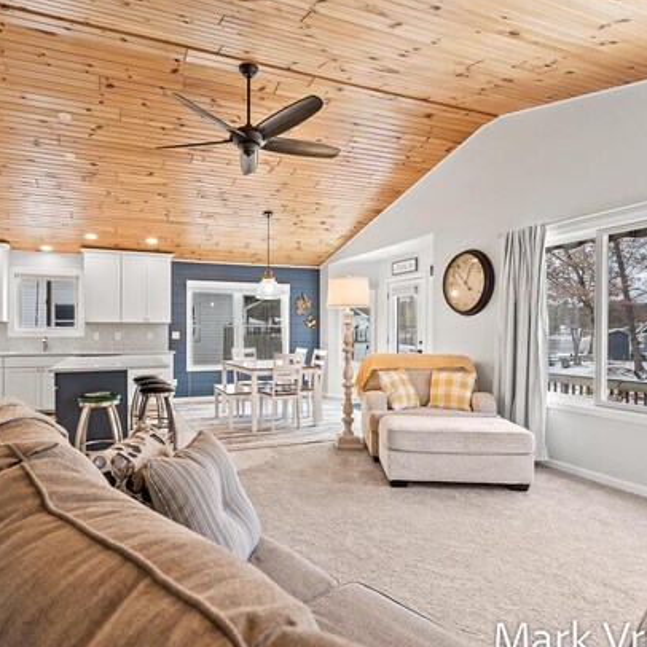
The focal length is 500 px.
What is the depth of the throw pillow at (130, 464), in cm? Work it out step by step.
Edges: (88, 456), (172, 449)
Physical size ≈ 22.1 cm
Size in the image = sqrt((172 - 88)^2 + (456 - 449)^2) = 84 px
Distance = focal length * physical size / size in the image = 500 * 22.1 / 84 = 131.5 cm
